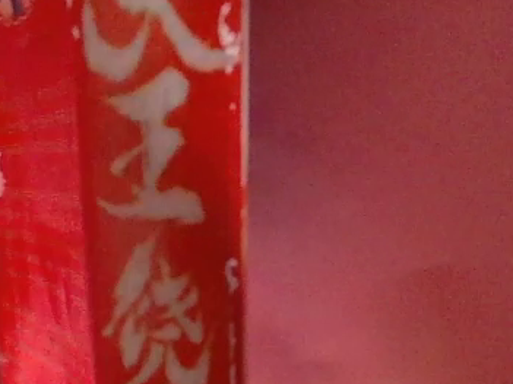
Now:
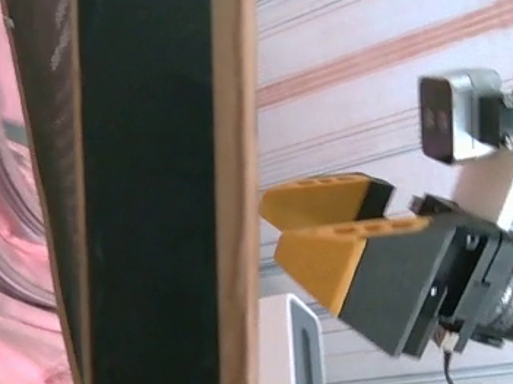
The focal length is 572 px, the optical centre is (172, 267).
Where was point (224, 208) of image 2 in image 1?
moved
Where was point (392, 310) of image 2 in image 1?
out of view
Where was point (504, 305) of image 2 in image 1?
out of view
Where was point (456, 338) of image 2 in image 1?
out of view
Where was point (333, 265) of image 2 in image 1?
out of view
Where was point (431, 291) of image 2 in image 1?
out of view
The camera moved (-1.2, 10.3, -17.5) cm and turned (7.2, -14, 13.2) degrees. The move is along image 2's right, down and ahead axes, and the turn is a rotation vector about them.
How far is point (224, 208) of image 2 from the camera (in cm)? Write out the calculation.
Match in image 1: it moved, so can't triangulate
Depth ≈ 4.8 cm
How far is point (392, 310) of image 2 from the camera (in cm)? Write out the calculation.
Match in image 1: out of view, so can't triangulate
Depth ≈ 24.0 cm
